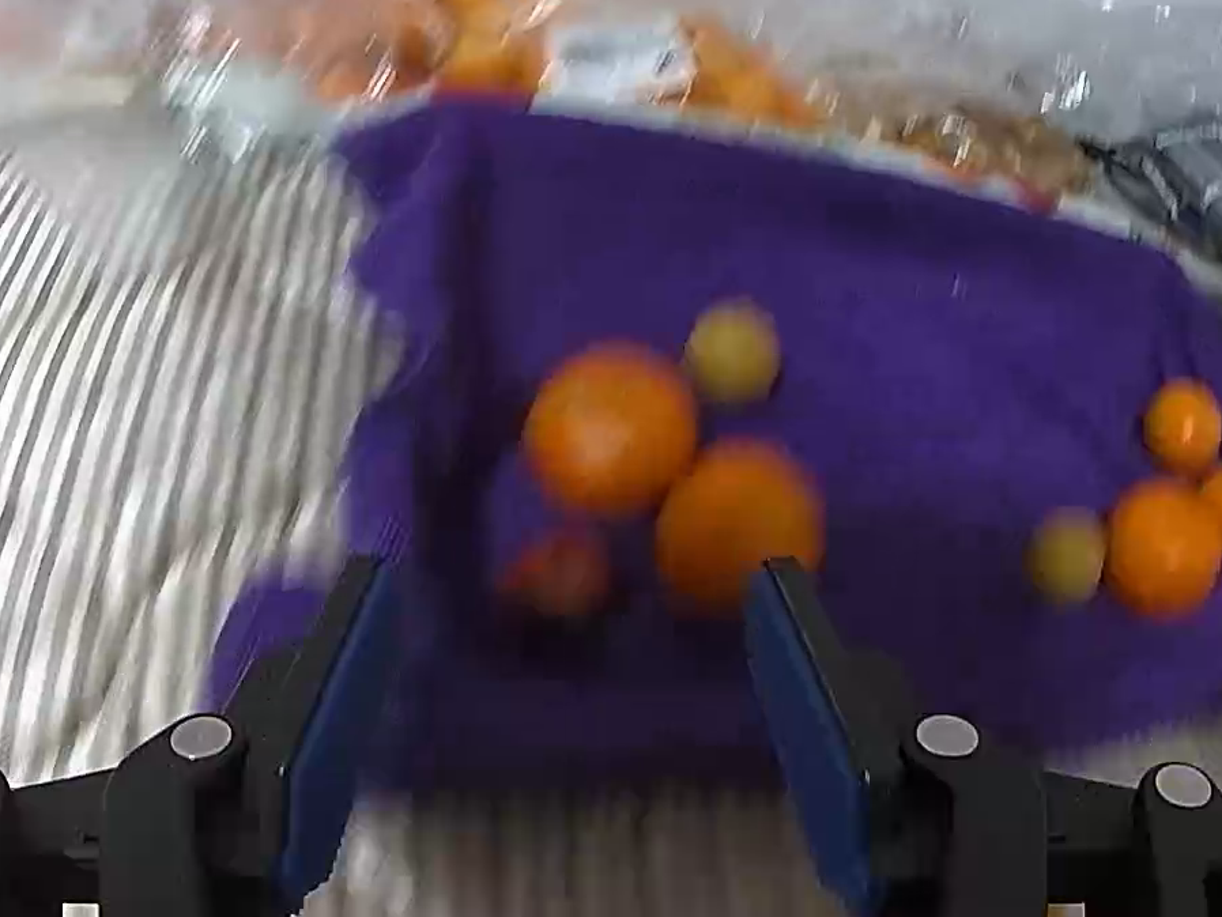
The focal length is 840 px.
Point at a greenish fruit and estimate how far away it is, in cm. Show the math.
Position in the image: (734, 351)
Edge pixels: (732, 301), (732, 404)
Span in pixels = 404 - 301 = 103 px
Physical span ≈ 2.9 cm
Depth = focal length · physical span / span in pixels = 840 · 2.9 / 103 = 23.7 cm
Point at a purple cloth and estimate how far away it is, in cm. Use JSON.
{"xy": [860, 263], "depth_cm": 29.6}
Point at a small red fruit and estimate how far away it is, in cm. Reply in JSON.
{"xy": [557, 572], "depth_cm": 17.4}
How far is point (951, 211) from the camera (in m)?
0.30
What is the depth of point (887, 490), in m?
0.23
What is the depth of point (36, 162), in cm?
26.4
